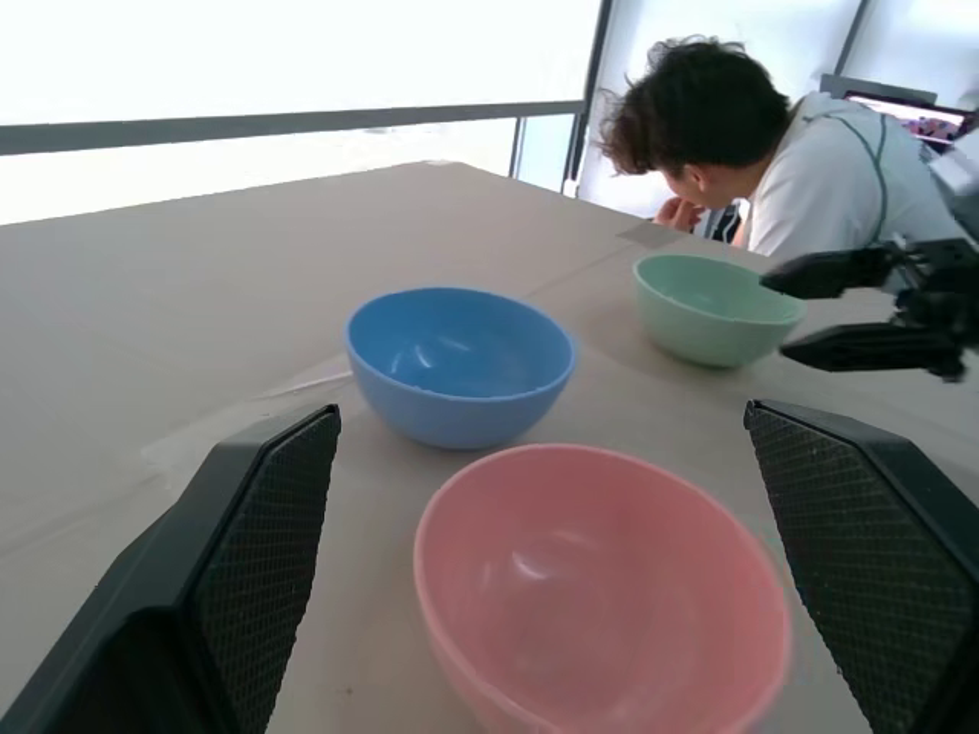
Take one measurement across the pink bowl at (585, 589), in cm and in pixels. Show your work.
Real size: about 12.8 cm
Edge pixels: (418, 589), (780, 589)
Size in the image = 780 - 418 = 362 px
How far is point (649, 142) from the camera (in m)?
0.947
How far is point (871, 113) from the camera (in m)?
0.890
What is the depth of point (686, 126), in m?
0.909
